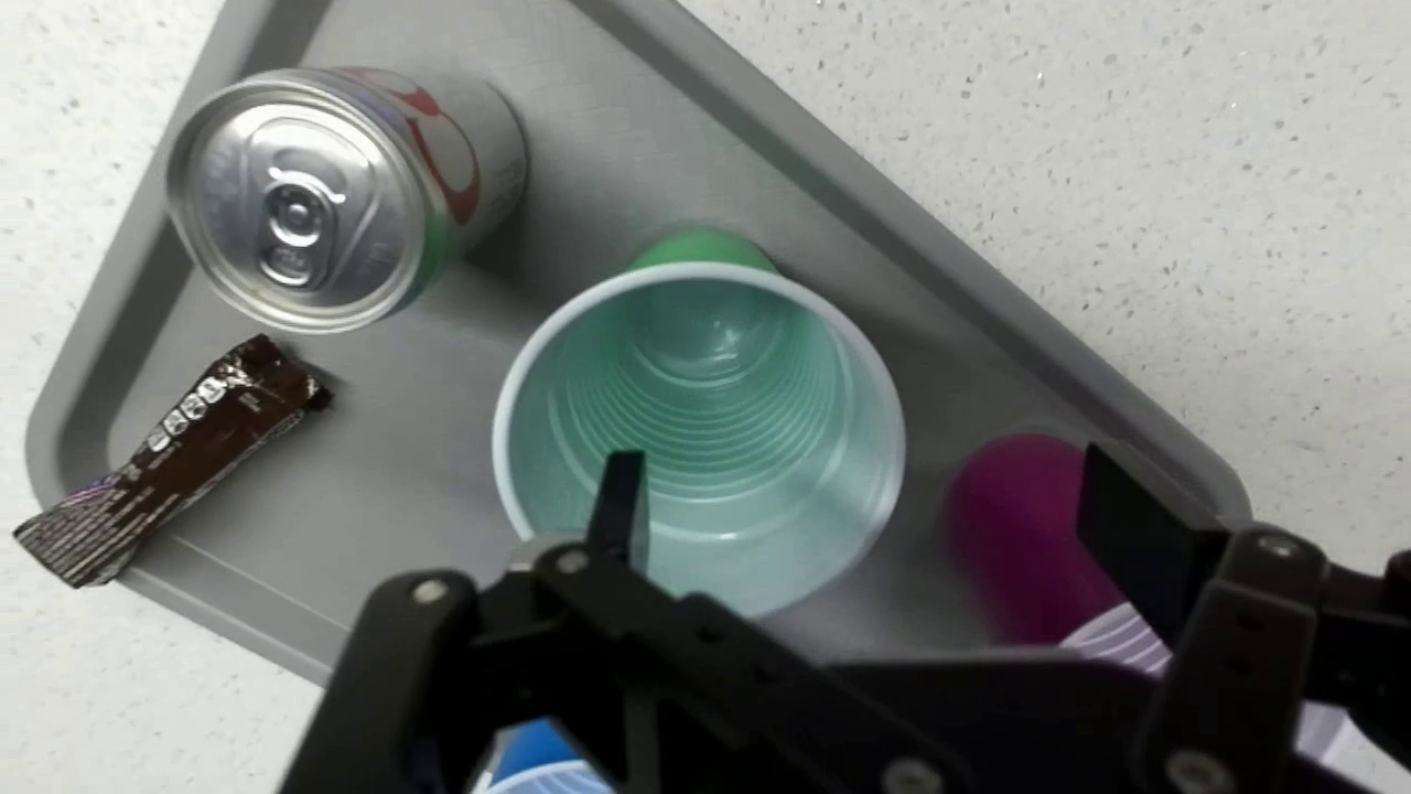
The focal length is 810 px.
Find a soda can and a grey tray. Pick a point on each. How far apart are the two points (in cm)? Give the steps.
Soda can: at (330, 204), depth ≈ 17.0 cm
Grey tray: at (409, 441), depth ≈ 31.4 cm
Gap across the image ≈ 6.8 cm
Depth gap = 31.4 − 17.0 = 14.4 cm
Total distance = √(gap across the image² + depth gap²) = √(6.8² + 14.4²) = 15.9 cm
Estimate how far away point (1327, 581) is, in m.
0.110
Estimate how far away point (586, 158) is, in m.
0.272
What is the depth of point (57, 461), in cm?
29.8
